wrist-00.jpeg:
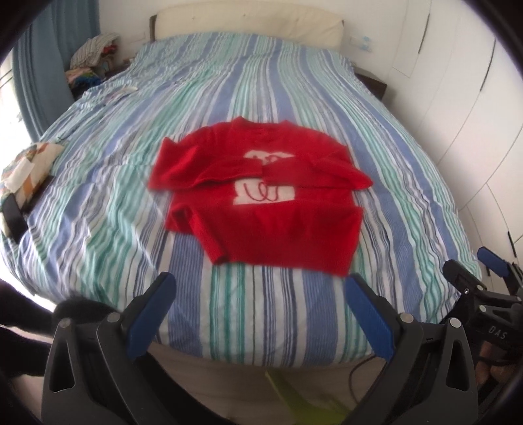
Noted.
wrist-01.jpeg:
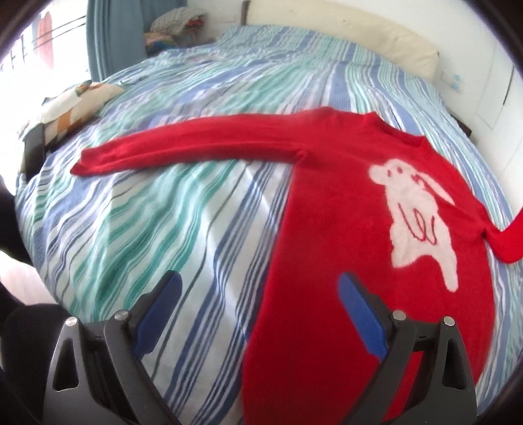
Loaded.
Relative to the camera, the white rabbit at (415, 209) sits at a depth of 19.9 cm.
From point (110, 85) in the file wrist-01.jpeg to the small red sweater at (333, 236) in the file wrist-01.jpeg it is 68.3 cm.
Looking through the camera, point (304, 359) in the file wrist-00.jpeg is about 23.7 cm away.
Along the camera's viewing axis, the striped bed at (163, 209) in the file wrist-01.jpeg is 17.4 cm out.
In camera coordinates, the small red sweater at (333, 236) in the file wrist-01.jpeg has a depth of 17.0 cm.
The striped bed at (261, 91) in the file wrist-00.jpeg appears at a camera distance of 64.6 cm.
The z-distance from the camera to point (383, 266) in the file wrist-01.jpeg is 15.3 cm.
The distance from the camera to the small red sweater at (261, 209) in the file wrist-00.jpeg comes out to 31.7 cm.
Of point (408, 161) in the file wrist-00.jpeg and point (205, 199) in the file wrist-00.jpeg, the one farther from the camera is point (408, 161) in the file wrist-00.jpeg.
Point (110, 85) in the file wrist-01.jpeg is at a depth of 37.9 cm.
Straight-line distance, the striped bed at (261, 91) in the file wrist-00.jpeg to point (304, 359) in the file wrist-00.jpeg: 78.8 cm.
